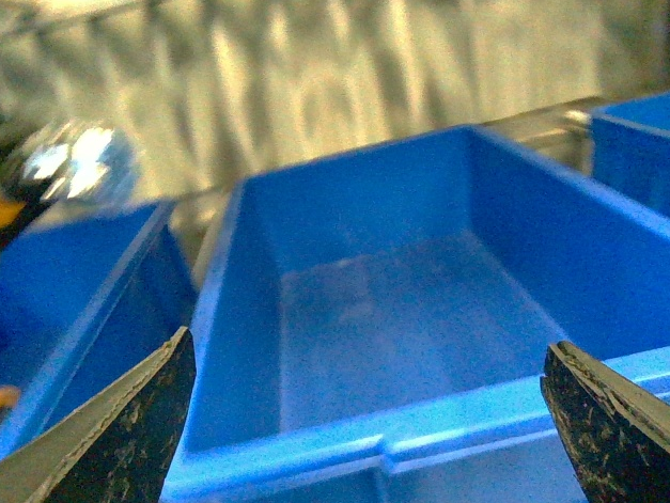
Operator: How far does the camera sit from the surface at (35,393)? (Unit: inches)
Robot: about 11.2in
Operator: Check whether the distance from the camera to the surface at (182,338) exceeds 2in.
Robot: yes
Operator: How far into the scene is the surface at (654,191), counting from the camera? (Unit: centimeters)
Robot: about 48.2cm
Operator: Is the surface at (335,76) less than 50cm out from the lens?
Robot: no
